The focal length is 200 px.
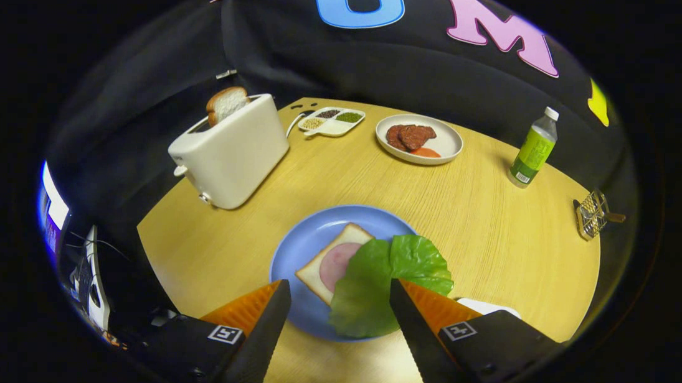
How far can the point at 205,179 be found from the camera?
27.3cm

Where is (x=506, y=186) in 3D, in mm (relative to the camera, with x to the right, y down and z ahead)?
(341, -19, 320)

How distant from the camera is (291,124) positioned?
546mm

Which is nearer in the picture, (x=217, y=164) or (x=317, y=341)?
(x=317, y=341)

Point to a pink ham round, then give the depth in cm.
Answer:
(336, 260), 23.5 cm

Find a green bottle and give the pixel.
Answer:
(534,148)

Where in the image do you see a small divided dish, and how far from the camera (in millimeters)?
(332, 121), 516 millimeters

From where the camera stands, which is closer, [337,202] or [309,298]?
[309,298]

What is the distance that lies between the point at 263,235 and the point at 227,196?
0.10 metres

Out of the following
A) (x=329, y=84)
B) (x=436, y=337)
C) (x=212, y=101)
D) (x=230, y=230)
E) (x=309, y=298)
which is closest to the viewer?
(x=436, y=337)

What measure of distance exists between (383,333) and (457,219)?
8.90 inches

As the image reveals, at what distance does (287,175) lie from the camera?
40.0 cm

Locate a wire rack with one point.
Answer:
(592,213)

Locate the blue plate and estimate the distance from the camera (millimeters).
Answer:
(311, 232), 275 millimeters

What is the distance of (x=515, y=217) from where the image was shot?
269 millimetres

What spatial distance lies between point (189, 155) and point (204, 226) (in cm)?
17.8

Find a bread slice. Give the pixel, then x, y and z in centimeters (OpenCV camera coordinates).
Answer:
(312, 273), at (-3.4, 11.4, 22.7)

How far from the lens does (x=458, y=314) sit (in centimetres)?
7.6

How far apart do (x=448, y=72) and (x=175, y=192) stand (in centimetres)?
83.9

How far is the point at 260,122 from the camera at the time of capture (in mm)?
328

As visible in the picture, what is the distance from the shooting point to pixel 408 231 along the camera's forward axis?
25.4cm

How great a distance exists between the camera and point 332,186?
363 millimetres

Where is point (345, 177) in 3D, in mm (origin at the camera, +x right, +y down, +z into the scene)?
(8, -30, 377)
